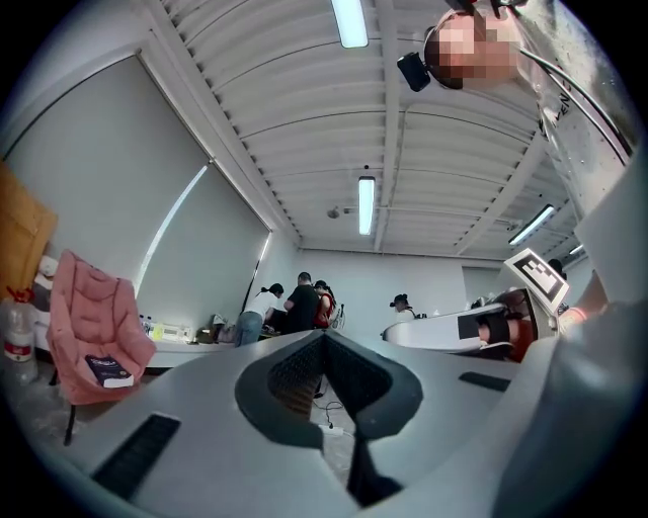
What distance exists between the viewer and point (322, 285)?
218.4 centimetres

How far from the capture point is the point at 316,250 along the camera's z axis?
3676 millimetres

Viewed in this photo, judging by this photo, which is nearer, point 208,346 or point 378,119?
point 378,119

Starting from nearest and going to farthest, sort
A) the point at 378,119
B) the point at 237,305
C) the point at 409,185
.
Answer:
1. the point at 378,119
2. the point at 409,185
3. the point at 237,305

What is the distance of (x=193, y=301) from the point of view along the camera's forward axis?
144.8cm

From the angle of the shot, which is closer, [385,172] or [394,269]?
[385,172]

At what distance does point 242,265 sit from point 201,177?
1.400 metres

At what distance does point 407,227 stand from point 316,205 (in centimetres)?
175.2

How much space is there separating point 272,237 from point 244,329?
6.398 feet

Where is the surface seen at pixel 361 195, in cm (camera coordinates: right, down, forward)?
(47.7, -73.9, 174.9)

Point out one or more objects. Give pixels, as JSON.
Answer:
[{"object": "armchair", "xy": [89, 329]}]

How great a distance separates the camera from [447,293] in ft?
8.573

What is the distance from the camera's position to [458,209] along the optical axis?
6.418ft

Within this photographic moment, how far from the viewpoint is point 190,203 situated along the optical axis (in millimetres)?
1352

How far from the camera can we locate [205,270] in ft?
5.286

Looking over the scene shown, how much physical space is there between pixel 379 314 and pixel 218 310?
107.41 inches

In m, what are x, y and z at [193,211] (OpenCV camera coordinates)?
(-1.471, -0.509, 1.403)

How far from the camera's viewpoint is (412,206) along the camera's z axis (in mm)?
2195
